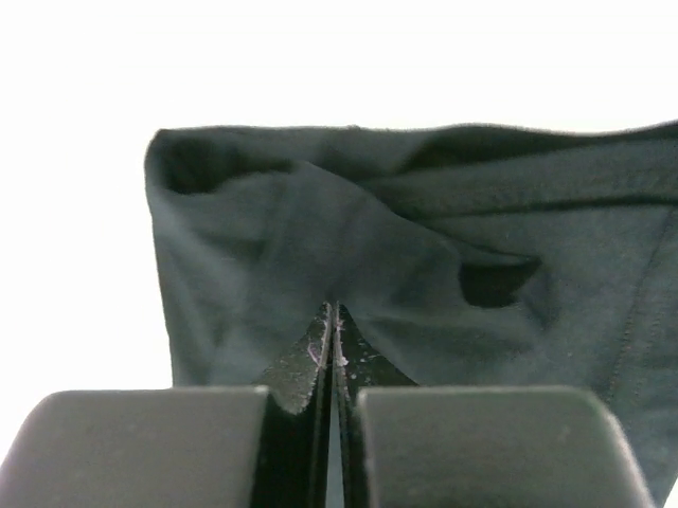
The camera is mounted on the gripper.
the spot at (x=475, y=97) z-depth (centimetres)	14.4
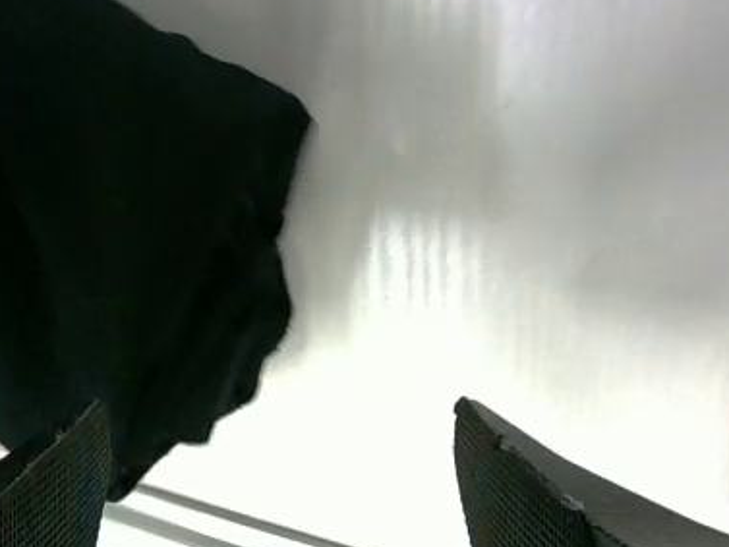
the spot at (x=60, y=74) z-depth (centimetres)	17.3
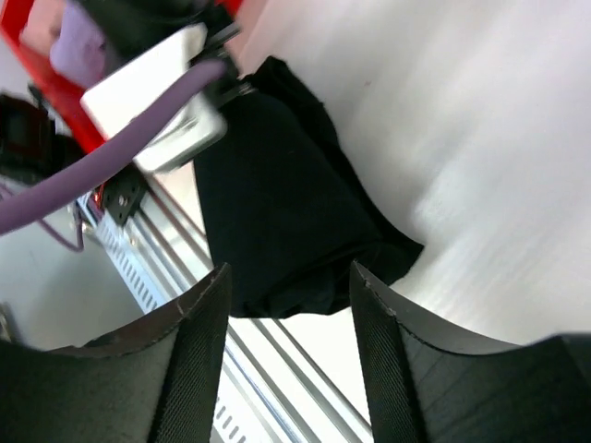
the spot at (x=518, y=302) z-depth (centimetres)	22.0
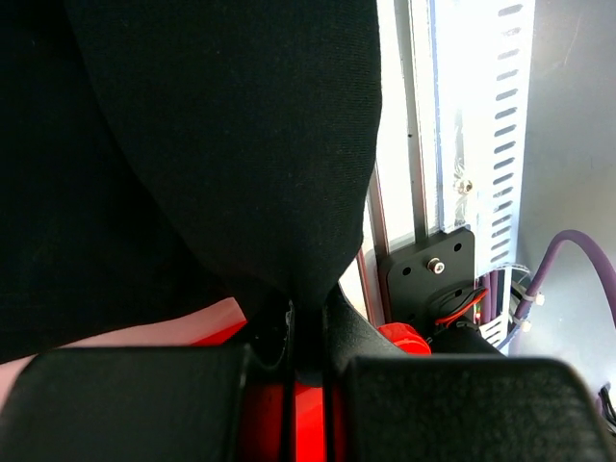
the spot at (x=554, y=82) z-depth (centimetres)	23.3
